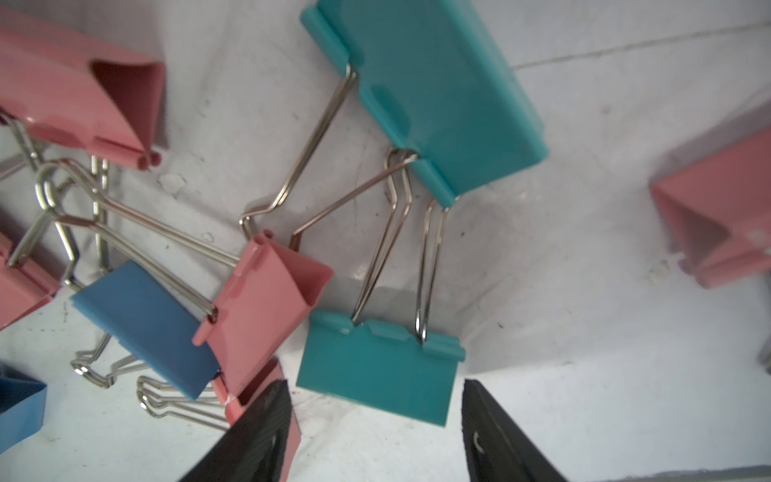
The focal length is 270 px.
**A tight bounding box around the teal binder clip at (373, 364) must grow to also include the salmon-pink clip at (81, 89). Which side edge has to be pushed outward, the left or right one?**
Left

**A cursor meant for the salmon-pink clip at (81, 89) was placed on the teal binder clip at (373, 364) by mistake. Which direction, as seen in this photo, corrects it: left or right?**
Left

